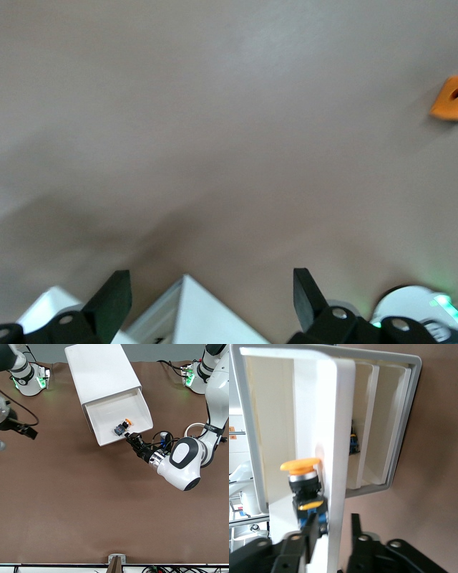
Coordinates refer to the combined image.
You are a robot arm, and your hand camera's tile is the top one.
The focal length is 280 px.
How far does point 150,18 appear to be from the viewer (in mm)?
469

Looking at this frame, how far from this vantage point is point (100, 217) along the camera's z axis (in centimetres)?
55.2

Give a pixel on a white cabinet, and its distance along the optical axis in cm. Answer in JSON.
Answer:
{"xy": [193, 315], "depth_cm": 48.9}

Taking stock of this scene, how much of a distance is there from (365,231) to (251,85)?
0.387m

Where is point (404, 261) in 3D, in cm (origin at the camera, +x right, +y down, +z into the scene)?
(38.5, 19.6, 61.0)

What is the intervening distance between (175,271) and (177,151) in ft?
0.846

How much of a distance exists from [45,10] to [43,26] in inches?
0.94

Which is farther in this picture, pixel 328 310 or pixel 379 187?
pixel 379 187

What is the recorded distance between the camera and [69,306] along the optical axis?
0.367m

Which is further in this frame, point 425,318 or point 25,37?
point 425,318

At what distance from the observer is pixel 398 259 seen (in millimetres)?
608

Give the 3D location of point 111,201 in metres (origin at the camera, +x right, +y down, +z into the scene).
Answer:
(-0.234, 0.055, 0.545)

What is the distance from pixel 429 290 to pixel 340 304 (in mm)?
207

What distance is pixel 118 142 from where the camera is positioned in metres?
0.518

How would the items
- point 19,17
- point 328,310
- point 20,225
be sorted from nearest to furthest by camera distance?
point 328,310 < point 19,17 < point 20,225

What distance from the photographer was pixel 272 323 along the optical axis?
2.081 ft

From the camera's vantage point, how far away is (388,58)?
50.2 cm

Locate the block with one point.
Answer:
(448, 99)

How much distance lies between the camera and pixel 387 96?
51.9 centimetres
